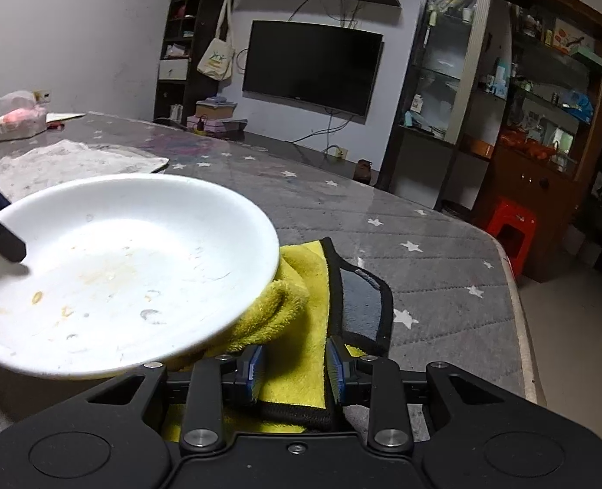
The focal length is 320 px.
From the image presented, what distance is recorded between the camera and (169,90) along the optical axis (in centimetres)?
240.5

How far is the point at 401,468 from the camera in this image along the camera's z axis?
4.5cm

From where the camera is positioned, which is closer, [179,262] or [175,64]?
[179,262]

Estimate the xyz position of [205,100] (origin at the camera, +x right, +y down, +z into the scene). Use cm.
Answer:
(-76.3, -117.0, 237.0)

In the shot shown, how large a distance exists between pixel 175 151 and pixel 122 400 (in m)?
0.498

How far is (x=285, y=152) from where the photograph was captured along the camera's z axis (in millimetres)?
2129

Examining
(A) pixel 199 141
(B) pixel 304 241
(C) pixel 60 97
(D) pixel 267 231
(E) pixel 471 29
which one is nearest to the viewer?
(D) pixel 267 231

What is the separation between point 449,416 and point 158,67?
2.967 meters

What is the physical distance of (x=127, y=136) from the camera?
555 millimetres

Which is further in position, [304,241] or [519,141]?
[519,141]

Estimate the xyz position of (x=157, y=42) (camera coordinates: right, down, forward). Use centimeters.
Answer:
(-117.6, -170.0, 212.8)

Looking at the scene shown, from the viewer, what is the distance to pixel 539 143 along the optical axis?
172.9 cm

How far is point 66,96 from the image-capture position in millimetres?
1629

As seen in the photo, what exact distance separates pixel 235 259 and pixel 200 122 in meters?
2.301

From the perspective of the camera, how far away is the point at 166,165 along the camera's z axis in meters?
0.415

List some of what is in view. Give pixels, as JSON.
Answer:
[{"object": "yellow cloth", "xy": [297, 288]}]

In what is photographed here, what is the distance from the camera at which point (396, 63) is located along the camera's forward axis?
1886mm

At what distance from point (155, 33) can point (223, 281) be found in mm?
2812
